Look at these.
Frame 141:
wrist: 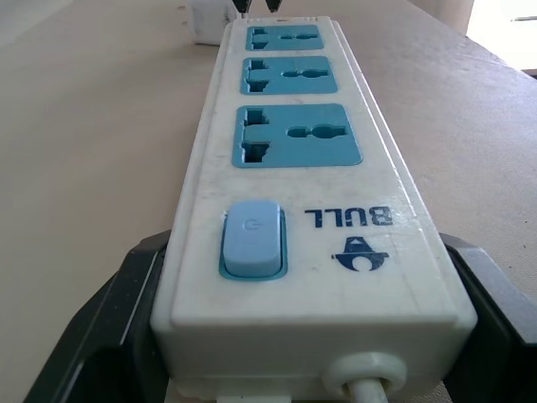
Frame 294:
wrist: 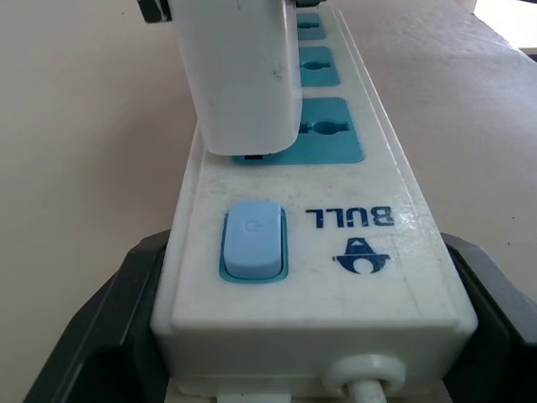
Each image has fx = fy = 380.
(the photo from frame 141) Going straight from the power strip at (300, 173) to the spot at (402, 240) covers 3.0 cm.
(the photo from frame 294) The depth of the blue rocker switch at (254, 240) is 7.3 cm.
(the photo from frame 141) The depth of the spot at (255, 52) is 16.1 cm.
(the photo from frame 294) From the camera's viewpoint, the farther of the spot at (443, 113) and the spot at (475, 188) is the spot at (443, 113).
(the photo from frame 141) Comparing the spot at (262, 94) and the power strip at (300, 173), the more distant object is the spot at (262, 94).
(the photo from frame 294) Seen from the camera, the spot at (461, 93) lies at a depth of 18.9 cm.
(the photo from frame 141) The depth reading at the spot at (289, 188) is 8.8 cm.
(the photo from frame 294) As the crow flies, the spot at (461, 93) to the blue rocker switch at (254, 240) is 16.5 cm.
